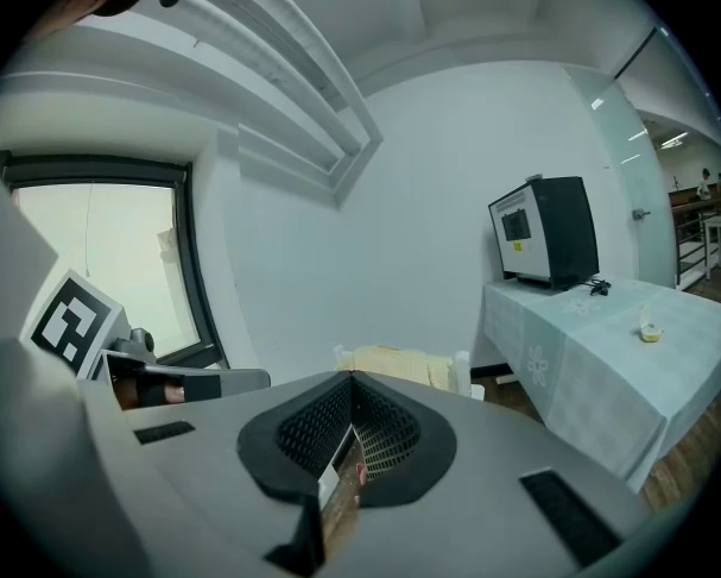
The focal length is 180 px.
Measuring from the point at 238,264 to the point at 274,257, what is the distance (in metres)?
0.231

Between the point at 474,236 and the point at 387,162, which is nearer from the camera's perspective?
the point at 474,236

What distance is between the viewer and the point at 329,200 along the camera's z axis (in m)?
1.343

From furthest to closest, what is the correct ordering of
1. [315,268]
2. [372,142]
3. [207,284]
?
1. [372,142]
2. [315,268]
3. [207,284]

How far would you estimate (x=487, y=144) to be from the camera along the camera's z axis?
2.974 feet

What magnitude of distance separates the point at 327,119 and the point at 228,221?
3.034ft

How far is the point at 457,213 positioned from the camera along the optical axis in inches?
43.54

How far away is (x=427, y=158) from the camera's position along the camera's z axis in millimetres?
1095

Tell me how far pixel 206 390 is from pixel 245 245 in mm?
597

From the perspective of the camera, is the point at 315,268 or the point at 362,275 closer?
the point at 315,268

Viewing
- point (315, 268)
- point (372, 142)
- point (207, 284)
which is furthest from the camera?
point (372, 142)

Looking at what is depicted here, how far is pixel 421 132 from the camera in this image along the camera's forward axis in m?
1.058

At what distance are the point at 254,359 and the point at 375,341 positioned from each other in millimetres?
1112

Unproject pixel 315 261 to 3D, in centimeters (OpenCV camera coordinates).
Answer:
(-26.5, -16.4, 102.3)

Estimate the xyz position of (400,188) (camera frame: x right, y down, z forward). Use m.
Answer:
(0.306, -0.744, 1.214)

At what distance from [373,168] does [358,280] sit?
91.5 cm

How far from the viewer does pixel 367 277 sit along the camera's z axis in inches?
56.84

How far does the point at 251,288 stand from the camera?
0.564 meters

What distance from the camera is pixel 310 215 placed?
3.501 ft

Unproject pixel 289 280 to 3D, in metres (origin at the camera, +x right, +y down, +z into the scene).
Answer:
(-0.335, -0.041, 0.804)

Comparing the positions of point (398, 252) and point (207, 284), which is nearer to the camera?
point (207, 284)

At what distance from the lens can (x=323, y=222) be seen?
1.198 m

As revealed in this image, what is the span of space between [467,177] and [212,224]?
1485 mm
